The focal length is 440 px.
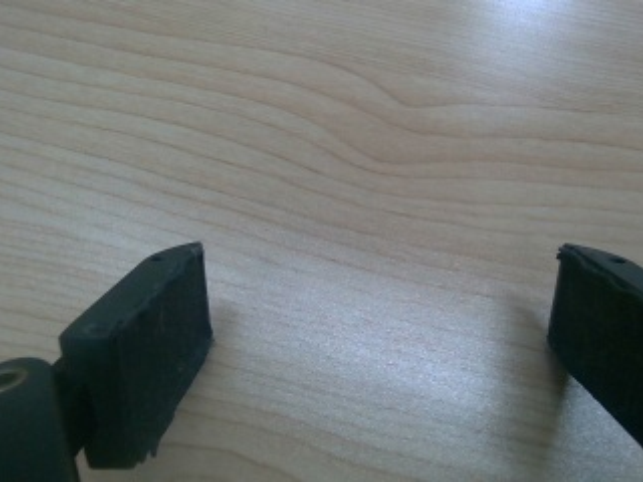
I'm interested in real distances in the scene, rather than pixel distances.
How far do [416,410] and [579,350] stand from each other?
35mm

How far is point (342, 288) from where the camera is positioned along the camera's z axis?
0.356 feet

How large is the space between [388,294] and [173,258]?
0.05m

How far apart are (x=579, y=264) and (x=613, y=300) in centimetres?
1.0

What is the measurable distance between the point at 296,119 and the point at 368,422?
0.296 ft

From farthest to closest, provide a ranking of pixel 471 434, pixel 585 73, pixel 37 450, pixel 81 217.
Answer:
pixel 585 73 > pixel 81 217 > pixel 471 434 > pixel 37 450

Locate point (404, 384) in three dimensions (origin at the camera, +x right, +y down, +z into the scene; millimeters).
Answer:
(19, 32, 97)

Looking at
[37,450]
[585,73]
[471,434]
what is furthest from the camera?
[585,73]

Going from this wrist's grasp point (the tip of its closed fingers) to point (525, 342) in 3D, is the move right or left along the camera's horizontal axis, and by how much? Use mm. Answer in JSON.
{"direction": "right", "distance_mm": 34}

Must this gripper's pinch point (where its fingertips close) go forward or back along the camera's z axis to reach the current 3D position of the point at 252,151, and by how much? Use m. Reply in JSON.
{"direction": "forward", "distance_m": 0.019}

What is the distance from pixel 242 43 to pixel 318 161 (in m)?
0.06

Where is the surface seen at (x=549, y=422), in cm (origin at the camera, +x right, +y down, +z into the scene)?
(4.9, 3.9, 9.2)

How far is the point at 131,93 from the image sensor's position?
0.14 meters

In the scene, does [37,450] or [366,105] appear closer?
[37,450]

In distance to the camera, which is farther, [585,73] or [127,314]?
[585,73]

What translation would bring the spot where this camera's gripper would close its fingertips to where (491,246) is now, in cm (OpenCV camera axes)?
(3.1, -0.7, 0.1)

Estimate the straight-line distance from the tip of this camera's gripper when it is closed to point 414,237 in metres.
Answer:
0.01

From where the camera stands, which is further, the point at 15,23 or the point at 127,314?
the point at 15,23

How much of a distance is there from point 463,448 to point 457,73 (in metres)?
0.12

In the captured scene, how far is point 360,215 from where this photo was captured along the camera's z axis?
0.12 meters

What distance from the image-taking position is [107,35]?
159mm

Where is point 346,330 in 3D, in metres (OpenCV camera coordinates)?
(0.006, 0.021, 0.103)

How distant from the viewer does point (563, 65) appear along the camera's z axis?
0.15 metres

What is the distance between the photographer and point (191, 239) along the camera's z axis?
116 millimetres

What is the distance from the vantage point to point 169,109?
0.458 ft

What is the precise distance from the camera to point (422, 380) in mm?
97

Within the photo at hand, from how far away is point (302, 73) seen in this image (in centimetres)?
14.7
